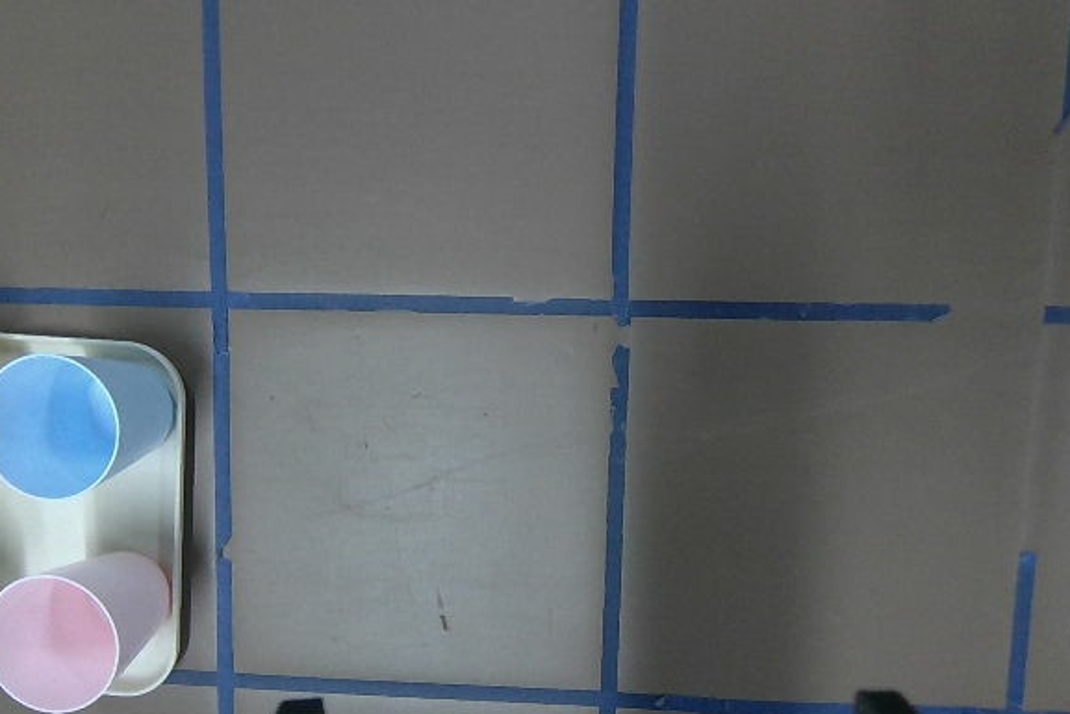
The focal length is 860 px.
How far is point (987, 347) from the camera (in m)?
0.489
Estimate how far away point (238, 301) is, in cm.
51.8
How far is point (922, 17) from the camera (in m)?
0.470
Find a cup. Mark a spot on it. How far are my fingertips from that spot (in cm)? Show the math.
Where the fingertips would meet: at (585, 712), depth ≈ 16.0 cm
Cup: at (65, 627), depth ≈ 51.2 cm
Ahead = object depth − fingertip depth = 51.2 − 16.0 = 35.2 cm
Right of the fingertips ≈ -28.3 cm
Down from the fingertips ≈ 7.6 cm
Total distance = √(ahead² + right² + down²) = √(35.2² + (-28.3)² + 7.6²) = 45.8 cm
